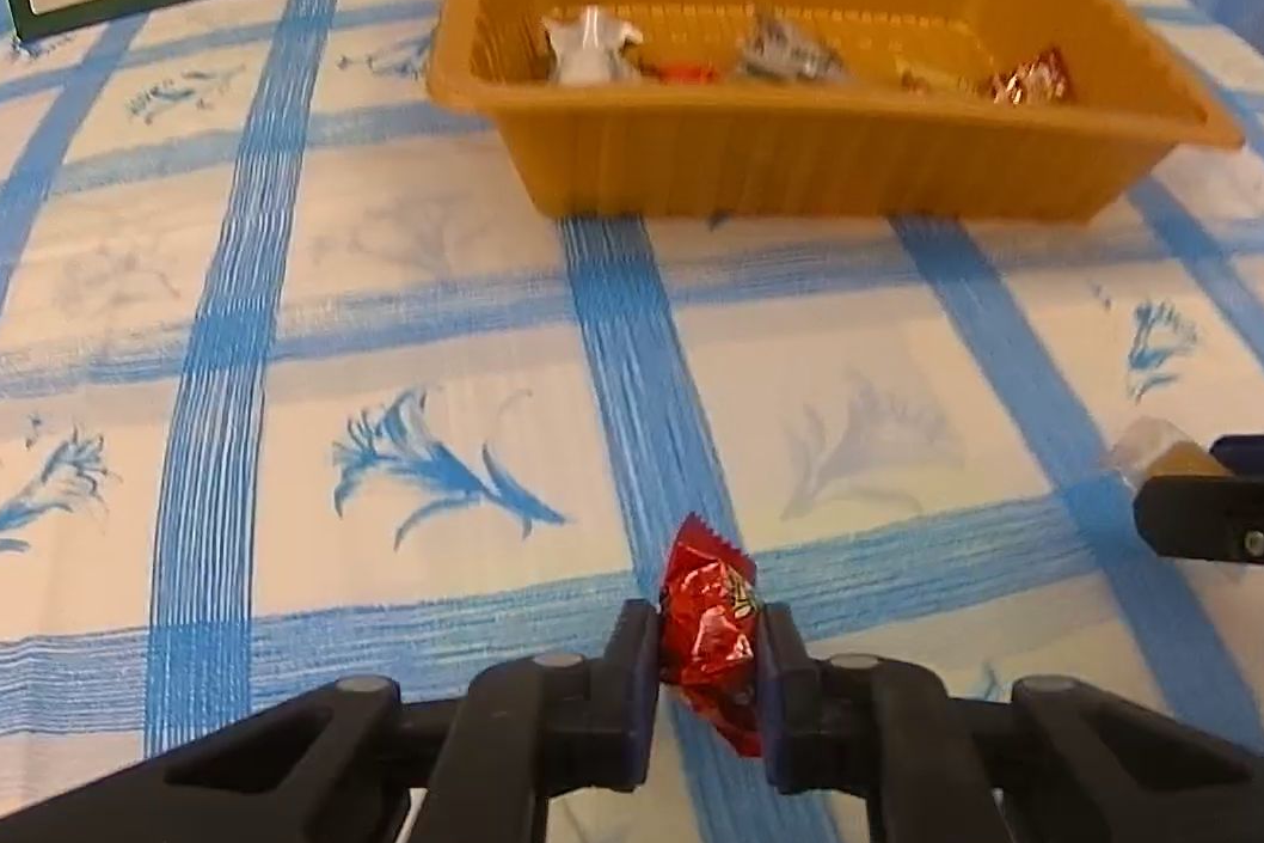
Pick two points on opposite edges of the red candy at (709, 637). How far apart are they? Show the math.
True size ≈ 3.7 cm
Edge pixels: (708, 526), (710, 725)
Apparent size = sqrt((710 - 708)^2 + (725 - 526)^2) = 199 px
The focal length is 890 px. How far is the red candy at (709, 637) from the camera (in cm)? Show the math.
Distance from the camera = focal length * true size / apparent size = 890 * 3.7 / 199 = 16.5 cm
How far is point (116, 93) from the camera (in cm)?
33.6
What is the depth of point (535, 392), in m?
0.24
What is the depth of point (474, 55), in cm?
24.6
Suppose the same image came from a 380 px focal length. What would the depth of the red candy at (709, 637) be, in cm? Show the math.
Distance from the camera = focal length * true size / apparent size = 380 * 3.7 / 199 = 7.1 cm
